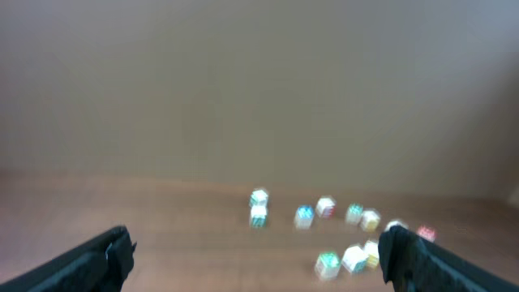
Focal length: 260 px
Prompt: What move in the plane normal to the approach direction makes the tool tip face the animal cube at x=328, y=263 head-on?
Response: Move the gripper 12 centimetres right and 31 centimetres down.

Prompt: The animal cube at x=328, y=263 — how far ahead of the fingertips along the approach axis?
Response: Roughly 25 centimetres ahead of the tips.

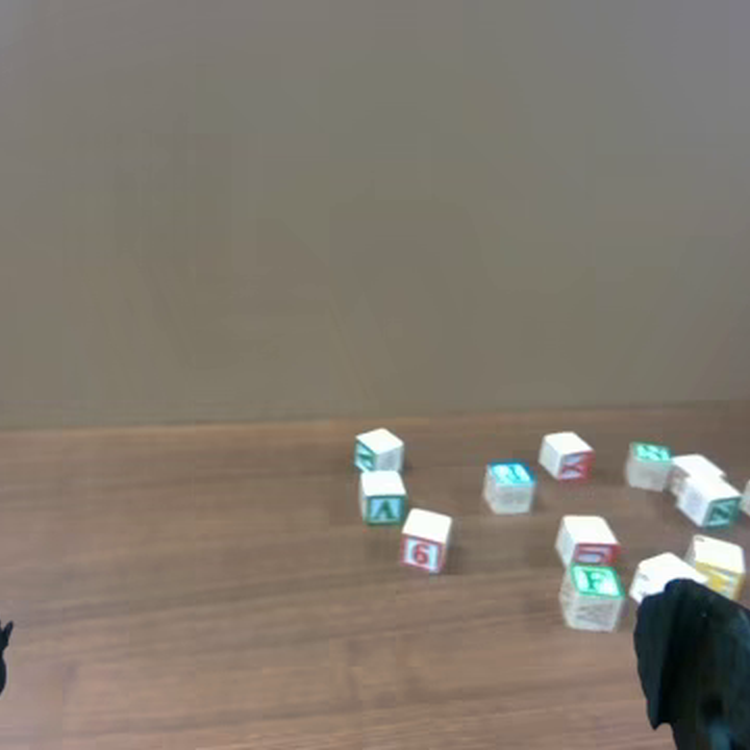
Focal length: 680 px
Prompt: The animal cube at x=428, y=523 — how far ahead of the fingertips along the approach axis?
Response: Roughly 32 centimetres ahead of the tips.

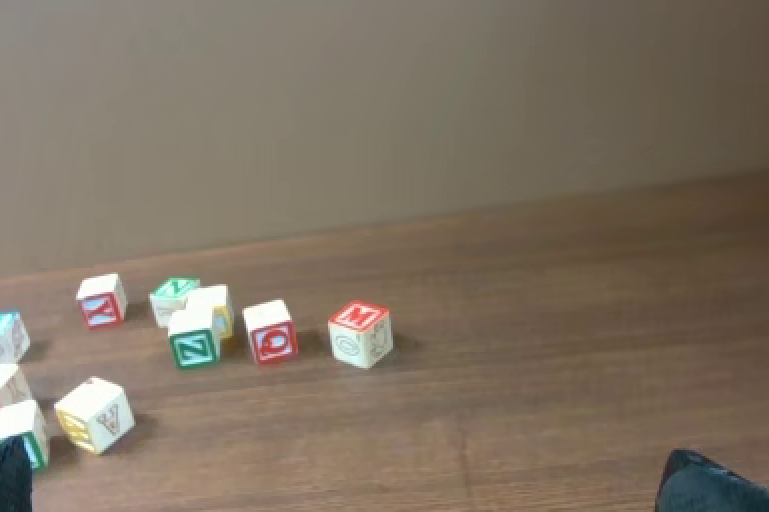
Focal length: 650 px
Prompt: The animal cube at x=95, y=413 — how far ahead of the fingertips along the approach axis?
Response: Roughly 23 centimetres ahead of the tips.

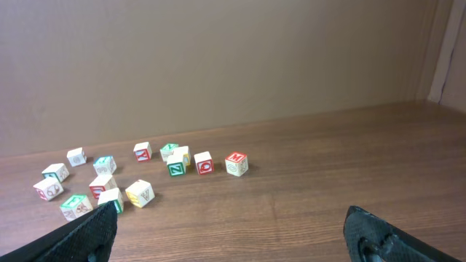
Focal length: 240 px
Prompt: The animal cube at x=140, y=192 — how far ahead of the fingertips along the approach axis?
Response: Roughly 23 centimetres ahead of the tips.

